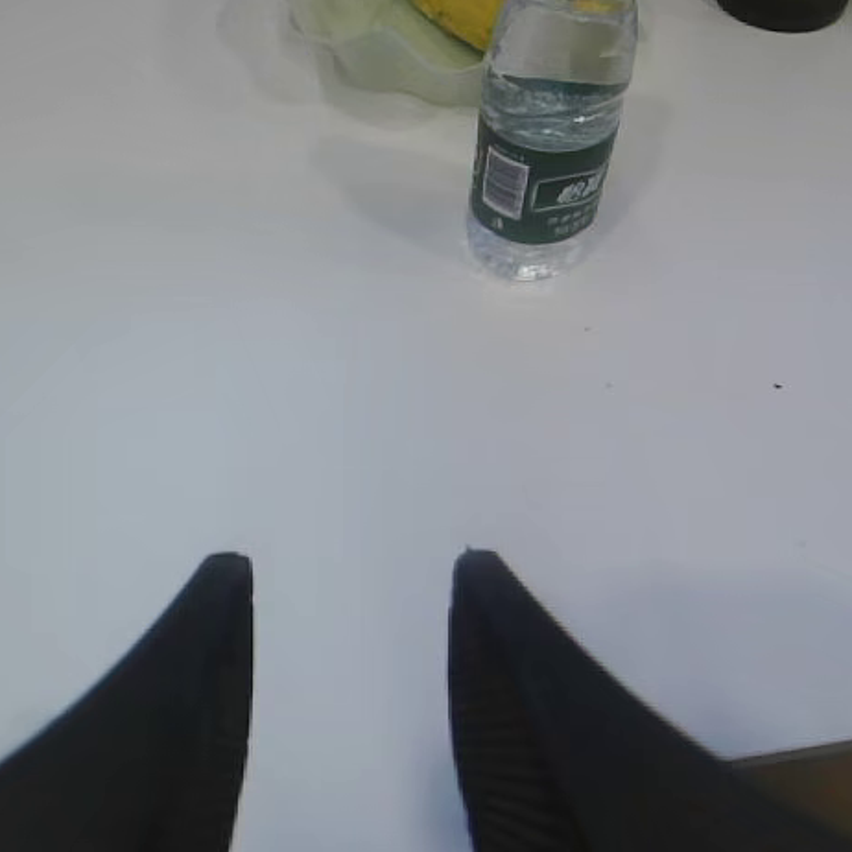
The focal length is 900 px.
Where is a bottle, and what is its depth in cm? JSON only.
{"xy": [565, 35], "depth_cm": 34.2}
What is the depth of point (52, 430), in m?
0.399
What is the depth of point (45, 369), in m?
0.419
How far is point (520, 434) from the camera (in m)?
0.391
